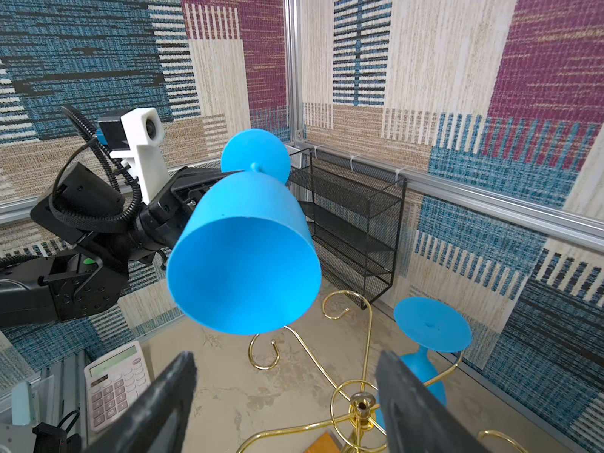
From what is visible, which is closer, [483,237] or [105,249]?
[105,249]

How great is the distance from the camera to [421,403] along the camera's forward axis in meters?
0.071

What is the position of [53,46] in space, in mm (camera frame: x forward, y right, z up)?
(433, -455, 307)

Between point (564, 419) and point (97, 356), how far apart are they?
1.084 m

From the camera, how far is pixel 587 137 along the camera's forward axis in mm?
377

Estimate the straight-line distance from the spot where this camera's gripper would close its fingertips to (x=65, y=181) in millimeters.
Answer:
293

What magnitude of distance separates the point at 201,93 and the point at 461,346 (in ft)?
2.266

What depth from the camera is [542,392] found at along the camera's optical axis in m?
0.538

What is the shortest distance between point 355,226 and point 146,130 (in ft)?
2.105

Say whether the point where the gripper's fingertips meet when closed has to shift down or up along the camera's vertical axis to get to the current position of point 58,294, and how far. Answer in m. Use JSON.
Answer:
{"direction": "down", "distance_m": 0.022}

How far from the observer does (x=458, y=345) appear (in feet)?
0.879

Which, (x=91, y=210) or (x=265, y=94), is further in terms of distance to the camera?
(x=265, y=94)

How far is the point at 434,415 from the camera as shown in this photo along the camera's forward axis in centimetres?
6.7

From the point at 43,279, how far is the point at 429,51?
66.1cm

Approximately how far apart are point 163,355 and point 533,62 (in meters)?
0.908

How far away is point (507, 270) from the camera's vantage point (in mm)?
517

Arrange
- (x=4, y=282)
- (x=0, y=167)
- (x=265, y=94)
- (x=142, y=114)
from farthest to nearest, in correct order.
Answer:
(x=265, y=94)
(x=0, y=167)
(x=4, y=282)
(x=142, y=114)

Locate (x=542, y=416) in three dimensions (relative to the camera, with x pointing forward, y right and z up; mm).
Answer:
(551, 483, -358)

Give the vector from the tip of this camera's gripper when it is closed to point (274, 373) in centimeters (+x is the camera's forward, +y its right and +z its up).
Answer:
(50.6, -6.0, -27.5)

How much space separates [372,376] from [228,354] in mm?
349

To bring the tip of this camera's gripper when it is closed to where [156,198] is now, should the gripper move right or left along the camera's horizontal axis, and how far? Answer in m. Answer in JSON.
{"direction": "left", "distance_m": 0.142}

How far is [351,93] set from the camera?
0.636m

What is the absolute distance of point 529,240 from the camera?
474 mm

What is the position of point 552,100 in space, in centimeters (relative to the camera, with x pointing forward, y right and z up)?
(38.7, 35.7, 17.0)

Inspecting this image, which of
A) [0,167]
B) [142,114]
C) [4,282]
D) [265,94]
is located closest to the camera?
[142,114]

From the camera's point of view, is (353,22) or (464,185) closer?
(464,185)

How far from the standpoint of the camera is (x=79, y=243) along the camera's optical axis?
0.264 meters
